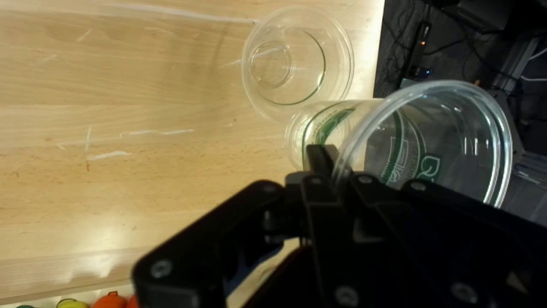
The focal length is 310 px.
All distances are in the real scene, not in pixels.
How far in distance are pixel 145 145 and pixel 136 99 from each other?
5.1cm

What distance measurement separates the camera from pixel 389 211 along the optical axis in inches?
3.89

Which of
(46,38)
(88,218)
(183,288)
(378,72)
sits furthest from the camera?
(378,72)

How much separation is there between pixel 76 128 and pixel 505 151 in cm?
36.9

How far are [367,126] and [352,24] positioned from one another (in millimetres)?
263

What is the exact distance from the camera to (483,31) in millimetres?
1403

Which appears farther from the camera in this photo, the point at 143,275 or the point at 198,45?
the point at 198,45

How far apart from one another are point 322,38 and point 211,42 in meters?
0.125

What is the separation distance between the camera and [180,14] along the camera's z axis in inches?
12.53

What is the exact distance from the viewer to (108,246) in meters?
0.373

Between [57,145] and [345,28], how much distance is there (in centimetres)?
33.8

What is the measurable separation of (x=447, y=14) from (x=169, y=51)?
143.5 cm

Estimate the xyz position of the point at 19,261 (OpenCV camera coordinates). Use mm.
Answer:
(-287, 119, 353)

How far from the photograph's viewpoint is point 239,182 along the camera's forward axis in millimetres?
389

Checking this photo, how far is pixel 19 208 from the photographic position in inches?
13.27

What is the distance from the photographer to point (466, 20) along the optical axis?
52.85 inches

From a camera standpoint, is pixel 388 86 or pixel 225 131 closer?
pixel 225 131

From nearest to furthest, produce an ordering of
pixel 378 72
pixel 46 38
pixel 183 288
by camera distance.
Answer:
pixel 183 288
pixel 46 38
pixel 378 72

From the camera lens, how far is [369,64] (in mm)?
382

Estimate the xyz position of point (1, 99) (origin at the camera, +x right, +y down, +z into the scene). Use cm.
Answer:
(-26.5, -5.5, 30.4)

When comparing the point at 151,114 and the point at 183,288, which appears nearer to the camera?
the point at 183,288

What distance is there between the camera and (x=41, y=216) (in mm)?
344

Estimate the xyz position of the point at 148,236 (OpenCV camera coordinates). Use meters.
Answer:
(-0.154, 0.098, 0.380)
